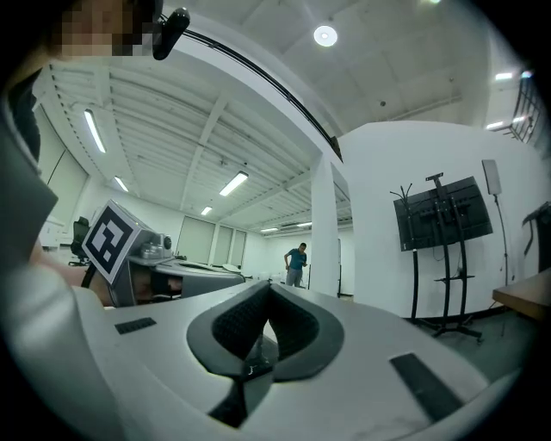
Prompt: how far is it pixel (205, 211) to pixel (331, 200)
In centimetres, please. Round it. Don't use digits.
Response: four hundred twenty-one centimetres

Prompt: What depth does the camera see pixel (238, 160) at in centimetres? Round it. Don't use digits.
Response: two hundred thirty-one centimetres

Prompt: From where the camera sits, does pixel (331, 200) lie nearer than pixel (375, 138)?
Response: yes

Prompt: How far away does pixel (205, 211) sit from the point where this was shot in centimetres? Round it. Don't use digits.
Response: four hundred thirty-six centimetres

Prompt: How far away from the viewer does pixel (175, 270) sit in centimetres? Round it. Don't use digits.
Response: eleven centimetres

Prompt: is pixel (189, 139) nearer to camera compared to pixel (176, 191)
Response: yes

